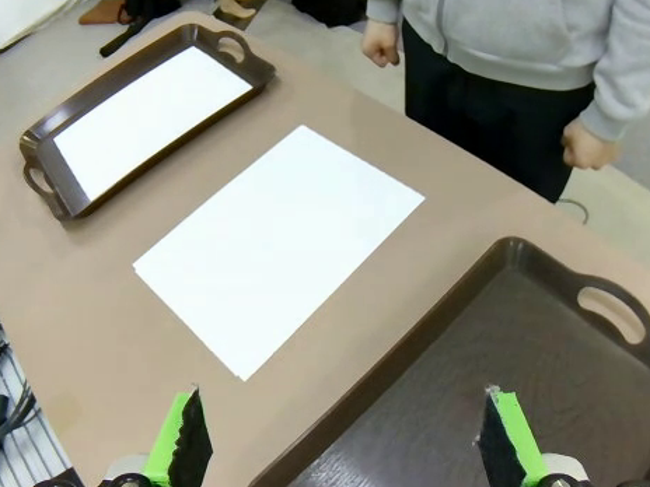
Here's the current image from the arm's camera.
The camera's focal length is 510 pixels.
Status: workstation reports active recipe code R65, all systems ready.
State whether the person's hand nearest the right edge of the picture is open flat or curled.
The hand is curled into a loose fist.
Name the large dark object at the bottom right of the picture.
It is a dark brown tray with a raised rim and a cut-out handle.
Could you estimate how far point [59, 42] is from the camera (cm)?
293.0 cm.
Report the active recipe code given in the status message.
R65
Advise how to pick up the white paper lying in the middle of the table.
Lift it gently by an edge or corner, taking care not to crease it.
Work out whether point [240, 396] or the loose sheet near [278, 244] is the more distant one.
The loose sheet near [278, 244].
